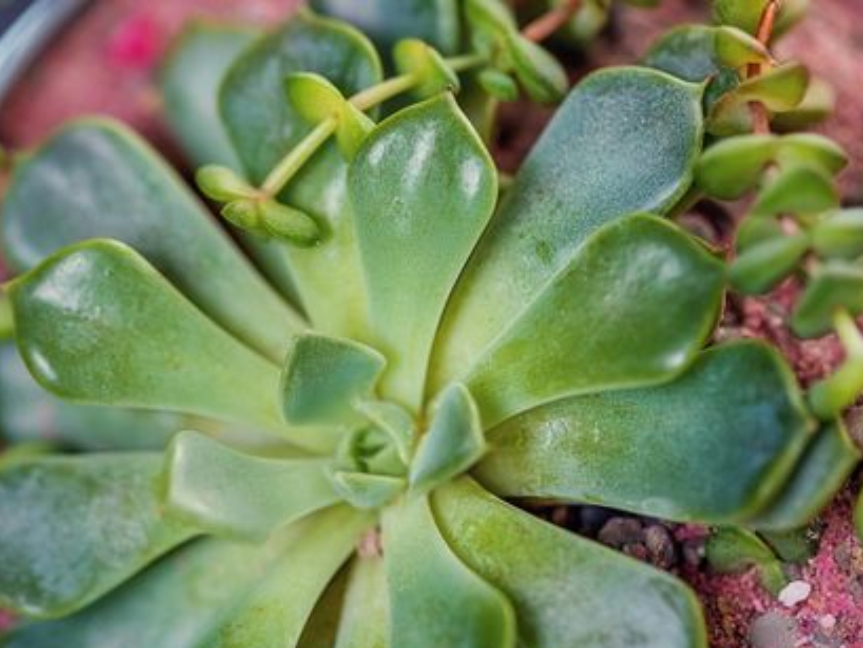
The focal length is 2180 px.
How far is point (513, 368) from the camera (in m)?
0.225
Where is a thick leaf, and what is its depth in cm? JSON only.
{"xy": [663, 440], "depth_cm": 21.7}
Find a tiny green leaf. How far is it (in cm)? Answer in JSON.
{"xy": [442, 625], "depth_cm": 21.1}
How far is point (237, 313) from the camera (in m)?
0.249
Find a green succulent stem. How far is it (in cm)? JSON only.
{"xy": [332, 123], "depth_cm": 23.1}
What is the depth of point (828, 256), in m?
0.205
